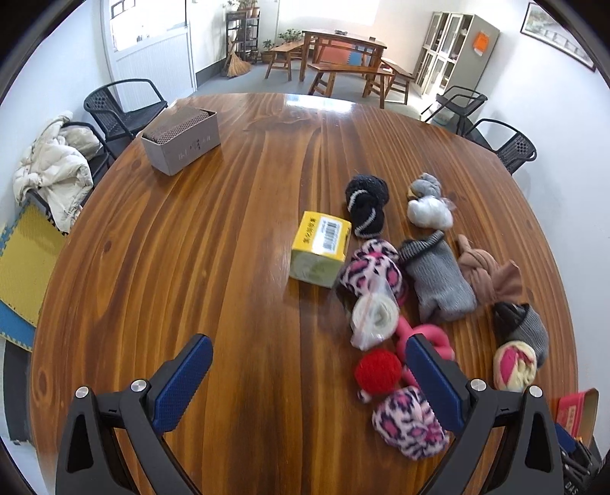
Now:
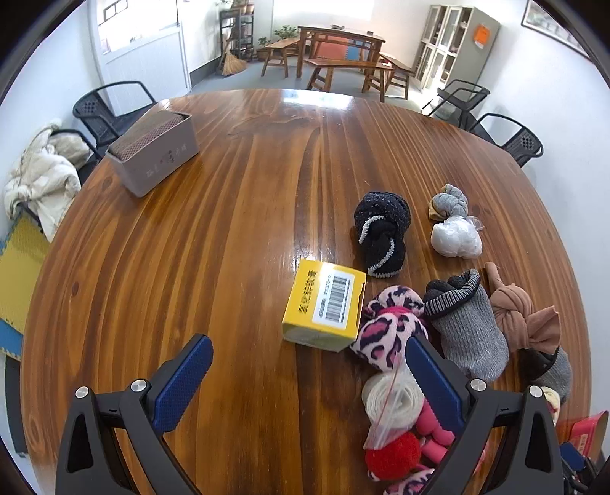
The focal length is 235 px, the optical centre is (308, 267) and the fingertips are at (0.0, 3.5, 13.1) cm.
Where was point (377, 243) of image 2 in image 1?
[361, 210]
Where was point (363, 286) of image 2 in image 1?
[348, 231]
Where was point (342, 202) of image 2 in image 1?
[336, 184]
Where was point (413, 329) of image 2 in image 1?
[387, 265]
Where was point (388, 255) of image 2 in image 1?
[370, 219]
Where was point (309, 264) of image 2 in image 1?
[310, 214]
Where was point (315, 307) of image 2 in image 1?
[314, 239]
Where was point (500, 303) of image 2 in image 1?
[467, 262]
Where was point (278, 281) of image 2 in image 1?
[286, 236]
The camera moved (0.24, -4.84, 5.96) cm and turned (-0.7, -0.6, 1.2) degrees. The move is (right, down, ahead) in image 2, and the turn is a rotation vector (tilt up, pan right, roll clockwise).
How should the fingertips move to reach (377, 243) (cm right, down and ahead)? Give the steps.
Same point in image 1: (361, 210)
Lens distortion: too large to triangulate
Depth by eye ≈ 19.2 cm
Right of the camera ≈ 5.8 cm
Down from the camera ≈ -2.0 cm
Offset = (right, down, depth) − fingertips = (5.8, -2.0, 19.2) − (0.0, 3.5, 13.1) = (5.8, -5.5, 6.1) cm
Between the fingers? no
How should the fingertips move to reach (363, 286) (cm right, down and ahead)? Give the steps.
Same point in image 1: (348, 231)
Lens distortion: small
With the camera's turn undone = (348, 231) rotated by (0.7, 0.6, -1.2) degrees = (350, 227)
Shift in y = 227 − 286 = -59 px
Pixels from centre = 227 − 267 = -40 px
Depth = (focal length × move down − pixels from centre × move ahead) ÷ shift = (235 × (-4.84) − (-40) × 5.96) ÷ (-59) = (-1137.4 − (-238.4)) ÷ (-59) = -899 ÷ (-59) = 15.2 cm
Right of the camera = (x − centre x) × depth ÷ focal length = (363 − 308) × 15.2 ÷ 235 = 3.6 cm
Down from the camera = (y − centre y) × depth ÷ focal length = (286 − 267) × 15.2 ÷ 235 = 1.2 cm
Offset = (right, down, depth) − fingertips = (3.6, 1.2, 15.2) − (0.0, 3.5, 13.1) = (3.6, -2.3, 2.1) cm
Between the fingers? no
